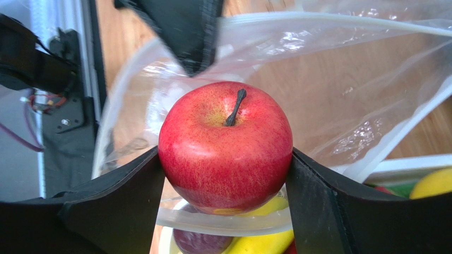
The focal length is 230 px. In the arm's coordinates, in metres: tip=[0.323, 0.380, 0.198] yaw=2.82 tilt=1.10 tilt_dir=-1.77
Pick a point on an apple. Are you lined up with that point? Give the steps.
Apple: pixel (226, 140)
Where the gripper would land if lowered vertically: (222, 152)
Error right in the picture ≈ 0.013 m
Error up in the picture ≈ 0.001 m
Picture right, in the arm's axes = (cos(yaw), sin(yaw)) = (cos(2.82), sin(2.82)) = (-0.949, 0.316)
Picture up, in the arm's axes = (-sin(yaw), cos(yaw)) = (-0.316, -0.949)
Move = error right · picture right + error up · picture up = 0.013 · (-0.949, 0.316) + 0.001 · (-0.316, -0.949) = (-0.013, 0.003) m
Goal = tip + move = (0.323, 0.380) + (-0.013, 0.003) = (0.310, 0.383) m
Distance to move = √((-0.013)² + 0.003²) = 0.013 m
Lined up (within 0.02 m)? 0.013 < 0.02, so yes
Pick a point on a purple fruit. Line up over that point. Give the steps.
Purple fruit: pixel (193, 242)
Where the gripper would land if lowered vertically: (222, 152)
Error right in the picture ≈ -0.045 m
Error up in the picture ≈ -0.075 m
Picture right, in the arm's axes = (cos(yaw), sin(yaw)) = (cos(2.82), sin(2.82)) = (-0.949, 0.316)
Picture up, in the arm's axes = (-sin(yaw), cos(yaw)) = (-0.316, -0.949)
Move = error right · picture right + error up · picture up = -0.045 · (-0.949, 0.316) + (-0.075) · (-0.316, -0.949) = (0.066, 0.057) m
Goal = tip + move = (0.323, 0.380) + (0.066, 0.057) = (0.389, 0.437) m
Distance to move = √(0.066² + 0.057²) = 0.087 m
Lined up before moving (within 0.02 m)? 0.087 ≥ 0.02, so no
